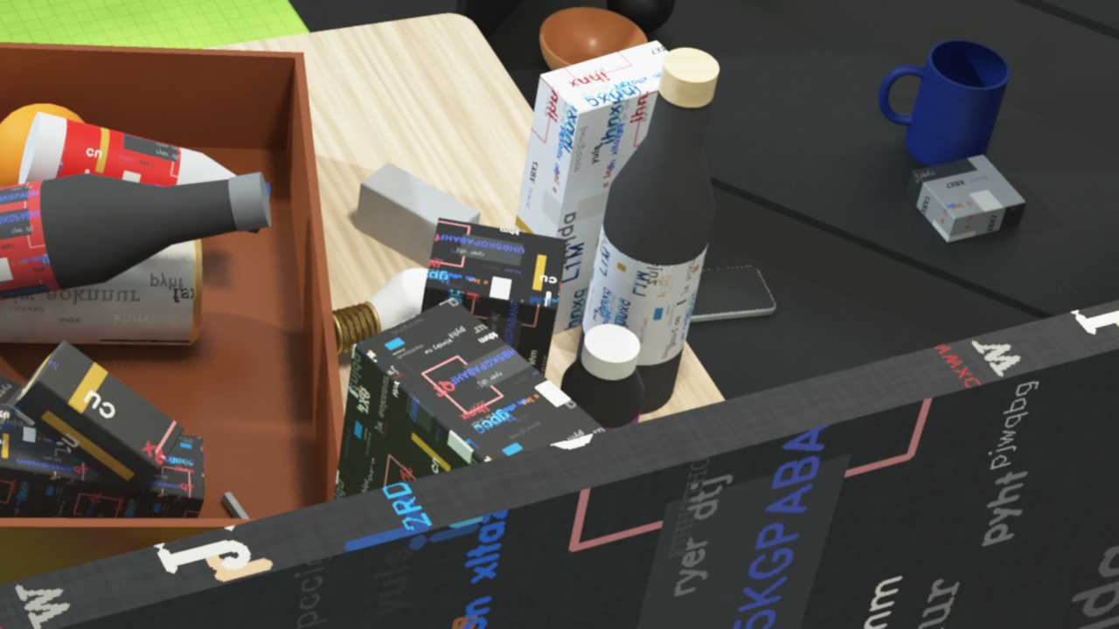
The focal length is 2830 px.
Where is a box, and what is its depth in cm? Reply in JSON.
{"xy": [97, 418], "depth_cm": 143.3}
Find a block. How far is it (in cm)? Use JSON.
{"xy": [406, 211], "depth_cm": 169.3}
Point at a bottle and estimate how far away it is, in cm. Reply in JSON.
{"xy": [112, 225], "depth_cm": 150.4}
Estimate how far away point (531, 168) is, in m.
1.622
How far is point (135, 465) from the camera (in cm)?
144.3
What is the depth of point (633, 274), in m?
1.569
